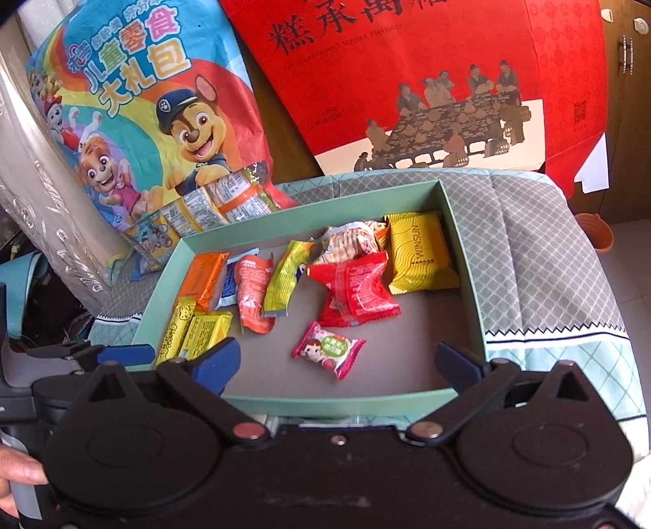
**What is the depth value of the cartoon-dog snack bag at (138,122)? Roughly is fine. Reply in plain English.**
The camera is 0.34 m from the cartoon-dog snack bag at (138,122).

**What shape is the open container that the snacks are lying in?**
It is a shallow rectangle.

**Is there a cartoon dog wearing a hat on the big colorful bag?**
Yes, a puppy in a dark blue cap.

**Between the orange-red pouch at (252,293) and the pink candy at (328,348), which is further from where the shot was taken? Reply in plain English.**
The more distant is the orange-red pouch.

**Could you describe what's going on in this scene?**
An open green box holding a handful of wrapped snacks sits on a cloth-covered surface, with a black gripper in the foreground. Behind the box are a colorful snack bag with cartoon puppies and a large red package with Chinese characters. Part of a person's hand shows at the lower left.

